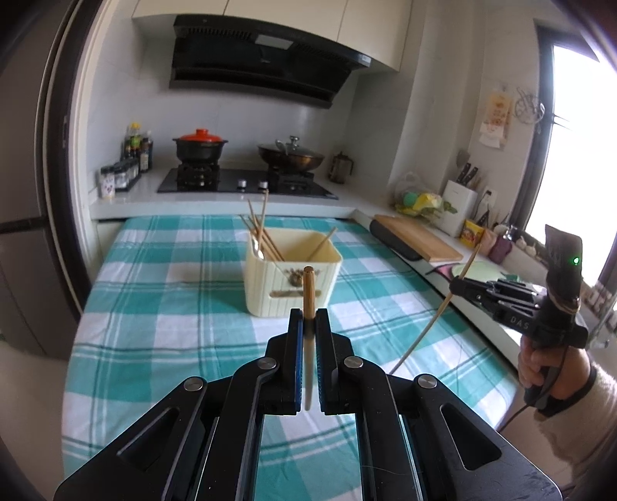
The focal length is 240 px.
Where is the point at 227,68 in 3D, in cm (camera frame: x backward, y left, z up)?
(-81.4, 37.2, 87.8)

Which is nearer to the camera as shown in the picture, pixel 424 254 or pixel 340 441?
pixel 340 441

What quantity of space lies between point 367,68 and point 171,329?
144.8 cm

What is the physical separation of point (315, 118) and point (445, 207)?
35.11 inches

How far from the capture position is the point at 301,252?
50.6 centimetres

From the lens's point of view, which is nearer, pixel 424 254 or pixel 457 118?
pixel 424 254

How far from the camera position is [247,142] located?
119.1 centimetres

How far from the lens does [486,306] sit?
18.2 centimetres

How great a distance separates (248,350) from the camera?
1.175ft

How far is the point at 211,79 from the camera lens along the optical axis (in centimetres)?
84.4

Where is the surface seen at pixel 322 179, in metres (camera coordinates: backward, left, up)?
(-1.397, -0.099, 0.459)

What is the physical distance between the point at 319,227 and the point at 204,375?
652mm

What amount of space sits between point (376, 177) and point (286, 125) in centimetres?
58.8

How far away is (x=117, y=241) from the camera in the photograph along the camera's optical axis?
1.683 feet

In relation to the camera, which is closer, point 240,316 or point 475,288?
point 475,288

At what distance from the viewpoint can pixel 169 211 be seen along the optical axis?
2.244 feet

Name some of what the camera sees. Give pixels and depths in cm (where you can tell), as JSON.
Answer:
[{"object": "thin wooden chopstick", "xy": [309, 293]}, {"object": "teal-and-white checked cloth", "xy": [162, 308], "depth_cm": 37.9}, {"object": "cream ribbed plastic utensil box", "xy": [289, 274], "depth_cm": 39.1}, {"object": "pale wooden cutting board", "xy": [418, 238], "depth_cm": 77.5}, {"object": "orange-red lid", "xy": [200, 137], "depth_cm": 82.9}, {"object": "glass lid", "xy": [300, 150]}]

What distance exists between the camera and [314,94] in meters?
1.090
